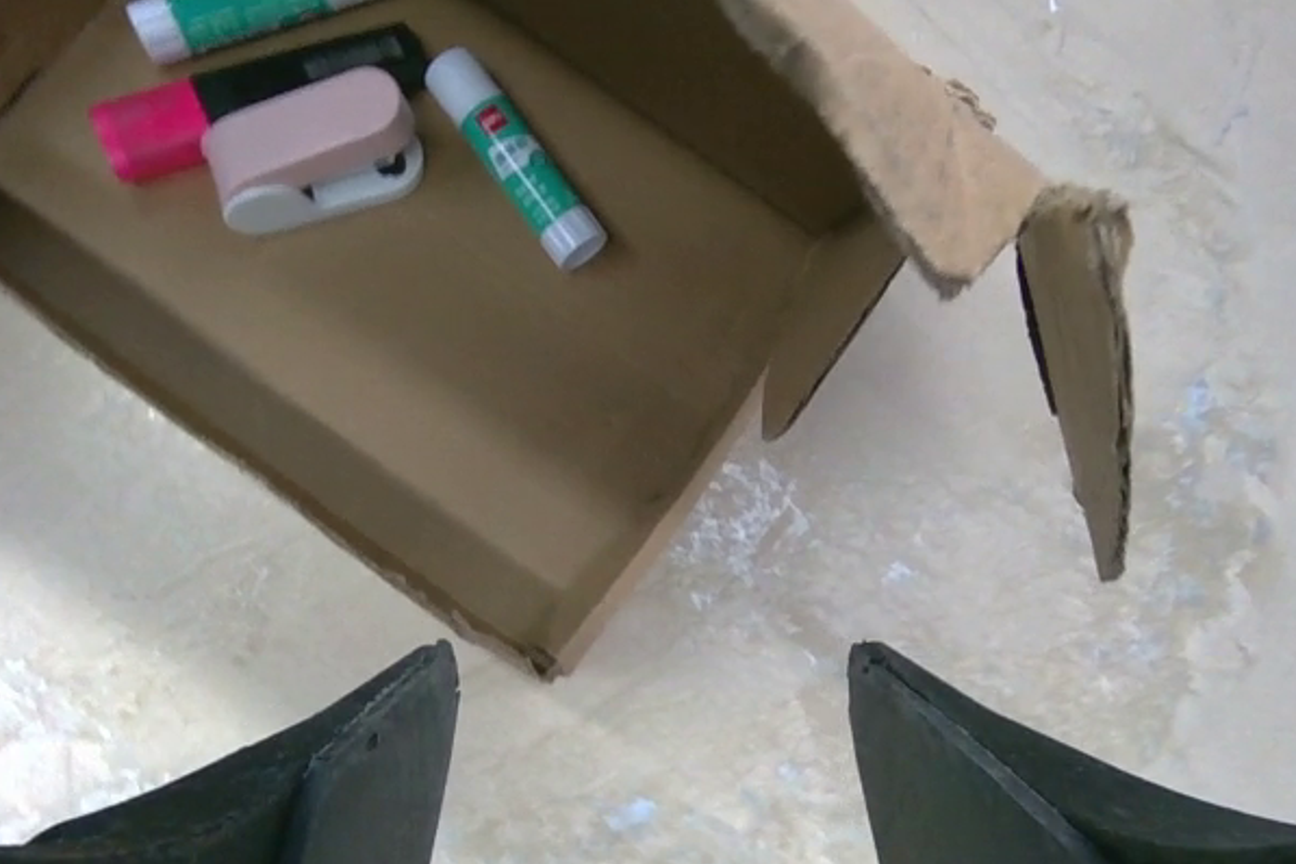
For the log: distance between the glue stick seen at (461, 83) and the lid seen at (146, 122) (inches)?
roughly 3.9 in

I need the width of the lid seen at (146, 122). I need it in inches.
roughly 1.3 in

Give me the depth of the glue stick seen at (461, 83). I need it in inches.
roughly 12.3 in

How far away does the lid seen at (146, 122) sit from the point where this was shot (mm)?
roughly 293 mm

